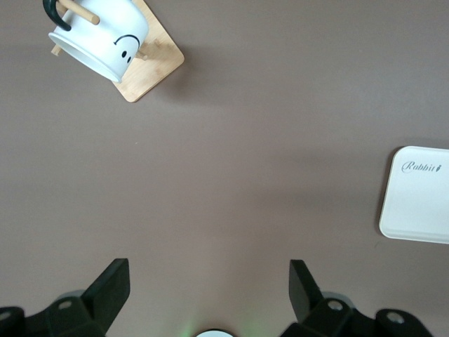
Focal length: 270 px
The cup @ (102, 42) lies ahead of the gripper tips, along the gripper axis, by 17.2 cm.
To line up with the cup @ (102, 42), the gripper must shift left.
